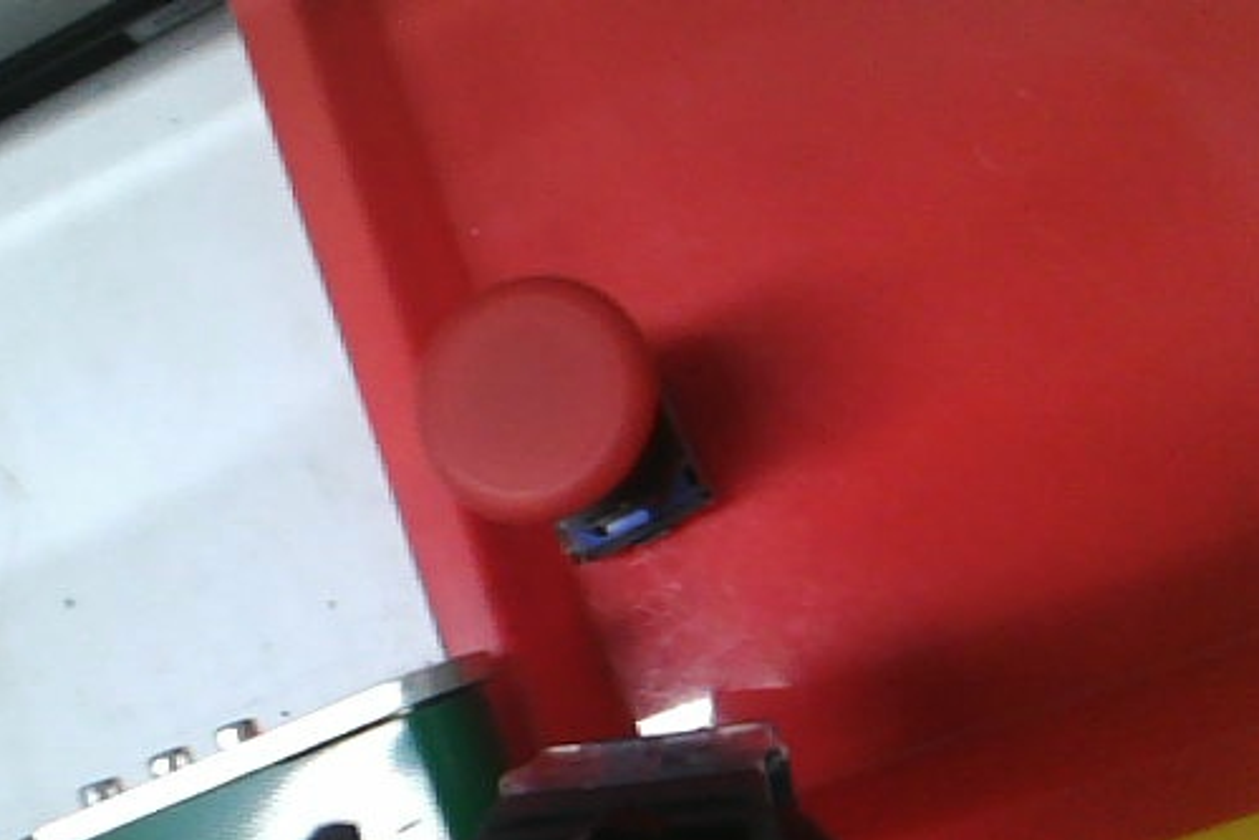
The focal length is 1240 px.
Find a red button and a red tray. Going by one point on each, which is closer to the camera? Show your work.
Red button: pixel (541, 372), depth ≈ 18.9 cm
Red tray: pixel (995, 278), depth ≈ 24.7 cm
Compare the depths: 18.9 < 24.7
Closer to the camera: red button
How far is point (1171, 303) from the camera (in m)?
0.238
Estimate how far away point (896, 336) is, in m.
0.251
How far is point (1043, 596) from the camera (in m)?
0.239
